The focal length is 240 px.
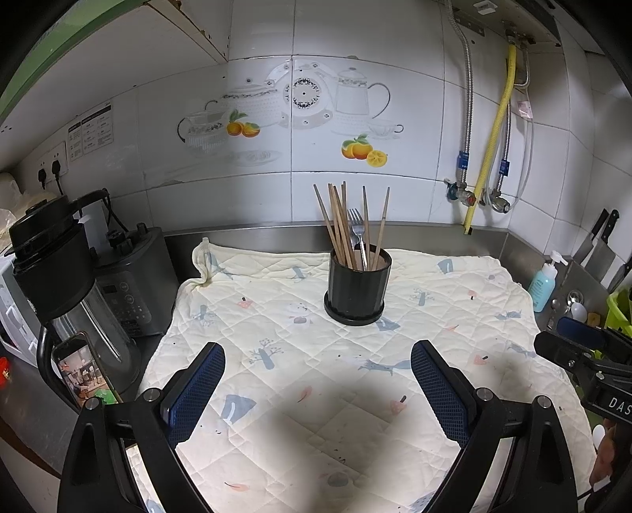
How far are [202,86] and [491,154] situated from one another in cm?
64.2

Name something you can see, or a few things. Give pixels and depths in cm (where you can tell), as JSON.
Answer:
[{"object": "blender", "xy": [66, 284]}, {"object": "quilted cloth", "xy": [434, 299], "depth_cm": 47.1}]

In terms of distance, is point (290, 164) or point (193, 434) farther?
point (290, 164)

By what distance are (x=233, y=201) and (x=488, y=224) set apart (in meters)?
0.68

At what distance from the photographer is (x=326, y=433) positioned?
0.25 metres

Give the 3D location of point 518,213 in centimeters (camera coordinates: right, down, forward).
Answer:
(60.8, -18.5, 52.9)

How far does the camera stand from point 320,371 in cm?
33.2

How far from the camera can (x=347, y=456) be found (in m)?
0.23

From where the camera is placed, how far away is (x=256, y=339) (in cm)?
37.9

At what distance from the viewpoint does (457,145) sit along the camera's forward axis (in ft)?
1.45

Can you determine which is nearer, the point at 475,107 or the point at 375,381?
the point at 375,381

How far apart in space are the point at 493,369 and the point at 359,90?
1.858 feet

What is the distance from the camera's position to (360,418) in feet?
0.88

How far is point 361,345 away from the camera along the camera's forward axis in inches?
14.88

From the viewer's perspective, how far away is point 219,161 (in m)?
0.42

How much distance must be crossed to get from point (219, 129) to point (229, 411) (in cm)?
47.9

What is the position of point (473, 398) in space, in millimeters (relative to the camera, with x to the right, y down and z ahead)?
(55, 43, 64)

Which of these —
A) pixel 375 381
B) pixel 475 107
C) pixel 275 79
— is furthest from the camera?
pixel 475 107
